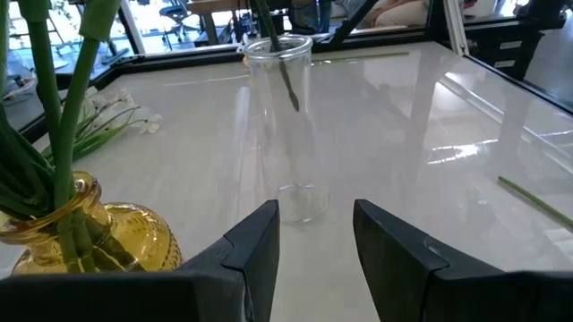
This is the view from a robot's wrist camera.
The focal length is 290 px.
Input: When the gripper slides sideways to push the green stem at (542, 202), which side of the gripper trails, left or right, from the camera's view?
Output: left
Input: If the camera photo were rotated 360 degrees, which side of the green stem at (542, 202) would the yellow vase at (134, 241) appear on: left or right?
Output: left
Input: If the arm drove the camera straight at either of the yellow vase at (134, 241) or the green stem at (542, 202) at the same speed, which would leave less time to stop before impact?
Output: the yellow vase
